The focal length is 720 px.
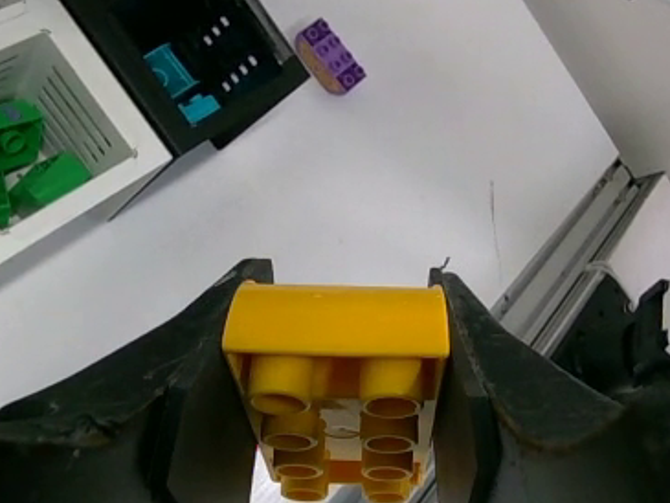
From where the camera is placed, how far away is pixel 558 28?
830 millimetres

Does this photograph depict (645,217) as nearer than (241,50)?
No

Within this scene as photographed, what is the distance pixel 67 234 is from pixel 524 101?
0.489 metres

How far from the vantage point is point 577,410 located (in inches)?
2.99

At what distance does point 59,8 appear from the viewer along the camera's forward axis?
35.9 cm

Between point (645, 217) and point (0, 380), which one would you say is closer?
point (0, 380)

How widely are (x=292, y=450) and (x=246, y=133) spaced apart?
1.490 ft

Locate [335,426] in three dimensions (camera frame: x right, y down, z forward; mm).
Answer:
(0, 28, 118)

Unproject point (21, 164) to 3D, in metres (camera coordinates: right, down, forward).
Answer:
(-0.181, -0.051, 0.423)

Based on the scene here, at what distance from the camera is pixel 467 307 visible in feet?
0.382

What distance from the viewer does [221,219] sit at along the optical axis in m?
0.527

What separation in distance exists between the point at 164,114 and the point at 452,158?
354 mm

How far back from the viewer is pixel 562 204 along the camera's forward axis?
743mm

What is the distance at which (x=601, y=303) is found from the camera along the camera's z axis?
0.720 m

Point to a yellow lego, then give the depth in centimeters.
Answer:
(336, 379), 10.5 centimeters

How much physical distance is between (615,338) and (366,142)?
290 mm

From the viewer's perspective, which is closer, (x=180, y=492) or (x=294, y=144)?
(x=180, y=492)

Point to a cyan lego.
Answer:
(171,70)

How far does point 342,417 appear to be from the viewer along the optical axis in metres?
0.114
